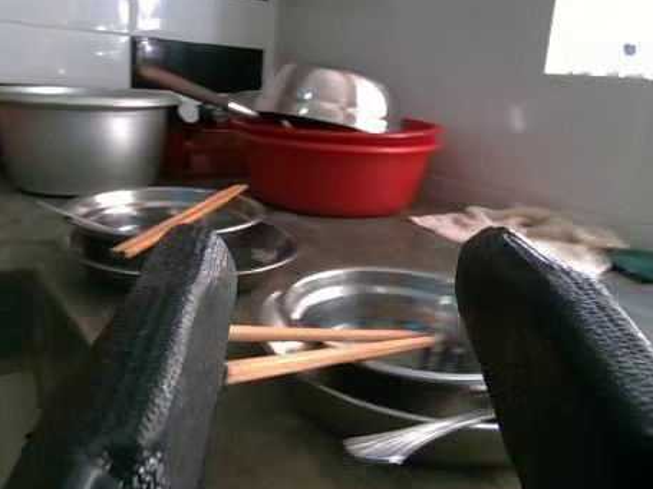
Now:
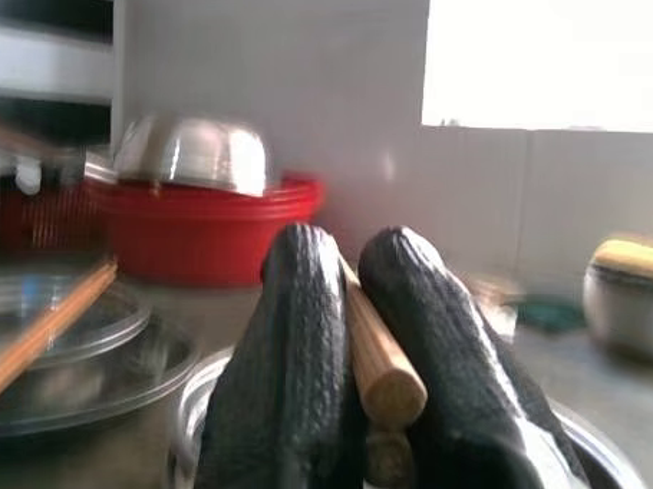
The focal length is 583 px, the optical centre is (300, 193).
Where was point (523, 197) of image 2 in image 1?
[641, 151]
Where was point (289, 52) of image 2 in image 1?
[423, 4]
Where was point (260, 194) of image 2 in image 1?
[379, 132]
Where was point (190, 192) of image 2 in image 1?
[315, 127]
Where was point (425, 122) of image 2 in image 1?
[550, 71]
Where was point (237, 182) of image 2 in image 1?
[360, 125]
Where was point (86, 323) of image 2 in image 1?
[217, 219]
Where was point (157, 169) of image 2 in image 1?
[290, 109]
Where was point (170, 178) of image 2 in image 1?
[300, 117]
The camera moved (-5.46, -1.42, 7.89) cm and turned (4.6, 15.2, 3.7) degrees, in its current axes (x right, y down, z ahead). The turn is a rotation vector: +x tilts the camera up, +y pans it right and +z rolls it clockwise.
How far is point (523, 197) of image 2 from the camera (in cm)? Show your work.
Match in image 1: (641, 151)
Lens distortion: small
With the camera's turn undone = (641, 151) rotated by (-4.6, -15.2, -3.7) degrees = (455, 185)
Parallax in x = 455 - 523 = -68 px
Pixels from centre = 455 - 300 = 155 px
Depth = (focal length * move right - pixels from centre * move ahead) / parallax = (583 * (-5.46) - 155 * 7.89) / (-68) = (-3183.18 - 1222.95) / (-68) = -4406.13 / (-68) = 64.8 cm
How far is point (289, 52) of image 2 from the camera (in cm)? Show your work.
Match in image 1: (423, 4)
Lens distortion: small
With the camera's turn undone = (423, 4) rotated by (-4.6, -15.2, -3.7) degrees = (255, 55)
Parallax in x = 255 - 289 = -34 px
Pixels from centre = 255 - 300 = -45 px
Depth = (focal length * move right - pixels from centre * move ahead) / parallax = (583 * (-5.46) - (-45) * 7.89) / (-34) = (-3183.18 - (-355.05)) / (-34) = -2828.13 / (-34) = 83.2 cm
